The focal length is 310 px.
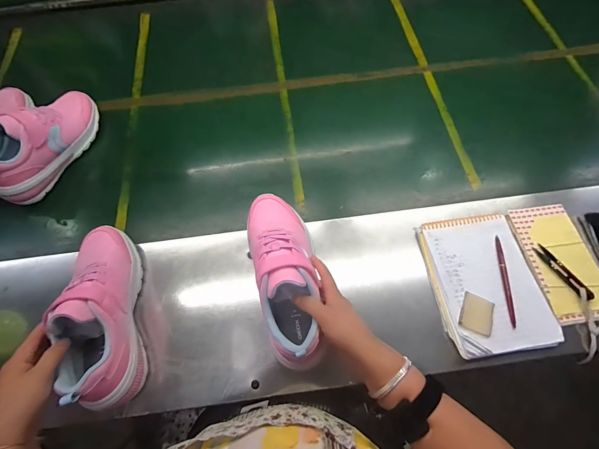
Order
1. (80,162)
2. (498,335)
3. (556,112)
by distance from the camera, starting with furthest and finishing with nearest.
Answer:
1. (556,112)
2. (80,162)
3. (498,335)

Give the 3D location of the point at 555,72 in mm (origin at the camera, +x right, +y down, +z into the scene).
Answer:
(632, -377, 762)

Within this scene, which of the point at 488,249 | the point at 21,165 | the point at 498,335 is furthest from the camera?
the point at 21,165

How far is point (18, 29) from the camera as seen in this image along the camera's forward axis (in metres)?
0.825

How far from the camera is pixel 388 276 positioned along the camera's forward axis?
997 millimetres

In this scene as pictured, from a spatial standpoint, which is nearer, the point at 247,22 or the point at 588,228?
the point at 588,228

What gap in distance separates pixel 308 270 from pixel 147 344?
0.288 m

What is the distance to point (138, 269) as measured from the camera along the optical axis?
19.92 inches

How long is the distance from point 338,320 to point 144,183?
507 mm

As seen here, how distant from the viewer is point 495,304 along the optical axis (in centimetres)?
47.1

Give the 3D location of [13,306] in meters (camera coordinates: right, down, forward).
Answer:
(-0.619, 0.178, 0.665)

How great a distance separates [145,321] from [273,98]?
626 millimetres

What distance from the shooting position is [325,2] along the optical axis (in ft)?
3.135

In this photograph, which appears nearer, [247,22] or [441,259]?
[441,259]

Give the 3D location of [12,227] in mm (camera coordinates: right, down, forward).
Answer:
(-595, 5, 637)

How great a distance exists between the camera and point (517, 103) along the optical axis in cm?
85.2

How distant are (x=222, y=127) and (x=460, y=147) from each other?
0.550 m

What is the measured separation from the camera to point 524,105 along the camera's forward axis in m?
0.842

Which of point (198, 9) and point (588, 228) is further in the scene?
point (198, 9)

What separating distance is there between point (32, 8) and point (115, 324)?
3.128 ft

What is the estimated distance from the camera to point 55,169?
2.051 ft

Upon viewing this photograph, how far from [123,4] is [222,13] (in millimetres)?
282

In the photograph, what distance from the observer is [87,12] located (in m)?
0.860
